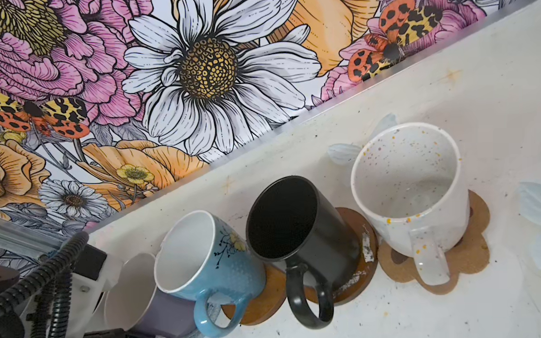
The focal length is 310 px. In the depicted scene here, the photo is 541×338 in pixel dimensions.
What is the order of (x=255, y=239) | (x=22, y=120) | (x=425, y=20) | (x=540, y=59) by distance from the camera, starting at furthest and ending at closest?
(x=22, y=120)
(x=425, y=20)
(x=540, y=59)
(x=255, y=239)

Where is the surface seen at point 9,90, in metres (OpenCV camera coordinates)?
(-0.377, -0.105, 0.545)

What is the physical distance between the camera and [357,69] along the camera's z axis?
492mm

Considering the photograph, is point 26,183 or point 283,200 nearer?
point 283,200

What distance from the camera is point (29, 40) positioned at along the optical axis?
1.598 ft

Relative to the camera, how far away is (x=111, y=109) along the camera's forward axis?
562 millimetres

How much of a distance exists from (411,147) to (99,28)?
0.43m

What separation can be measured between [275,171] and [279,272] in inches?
6.57

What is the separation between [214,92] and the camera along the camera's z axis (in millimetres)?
531

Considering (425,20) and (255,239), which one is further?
(425,20)

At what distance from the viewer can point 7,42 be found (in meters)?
0.49

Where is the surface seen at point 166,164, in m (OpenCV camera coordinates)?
(-0.197, -0.005, 0.656)

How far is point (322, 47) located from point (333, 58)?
0.03 m

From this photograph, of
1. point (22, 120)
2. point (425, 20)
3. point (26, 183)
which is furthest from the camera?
point (26, 183)

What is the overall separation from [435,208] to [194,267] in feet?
0.88

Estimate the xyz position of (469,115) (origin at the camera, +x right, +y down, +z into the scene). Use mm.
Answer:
(237, -60, 331)

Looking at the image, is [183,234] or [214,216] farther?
[183,234]

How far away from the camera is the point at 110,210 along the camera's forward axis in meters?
0.77

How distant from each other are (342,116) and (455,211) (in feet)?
0.89

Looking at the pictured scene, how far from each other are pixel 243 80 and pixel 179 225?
25.4cm

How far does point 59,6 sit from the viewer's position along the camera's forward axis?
45.2cm

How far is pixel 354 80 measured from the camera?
0.51m

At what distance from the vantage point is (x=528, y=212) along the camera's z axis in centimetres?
24.3
